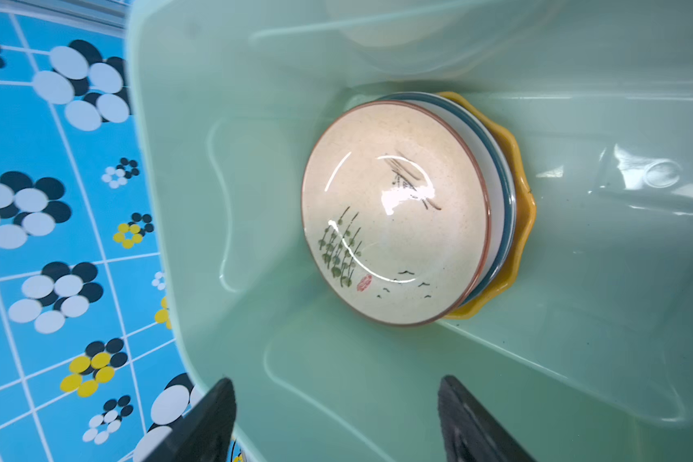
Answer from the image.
Prompt: The cream plate near (395, 200): nearer than 90 millimeters to the end effector's fingertips? Answer yes or no.
Response: No.

Prompt: How far in front of the end effector tip, along its axis, is the yellow scalloped plate near (504, 281)? Roughly is fine.
Response: 110 millimeters ahead.

Prompt: Does the mint-green plastic bin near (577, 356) lie closer than 500 millimeters to the tips of the claw? Answer yes or no.
Response: Yes.

Prompt: Left of the end effector or right of it, where's the yellow scalloped plate near (504, 281)?
Response: Right, that's it.

